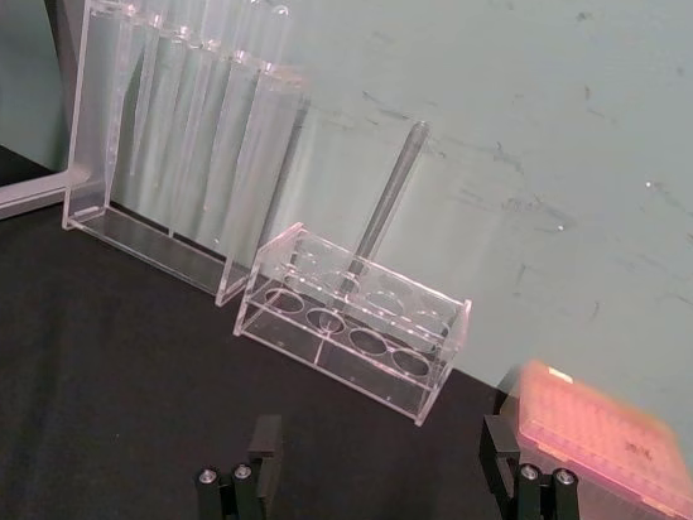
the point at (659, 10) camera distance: 11.9 inches
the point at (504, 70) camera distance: 13.4 inches
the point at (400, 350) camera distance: 15.5 inches
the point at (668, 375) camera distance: 14.8 inches
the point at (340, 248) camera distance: 16.2 inches
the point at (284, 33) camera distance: 13.1 inches
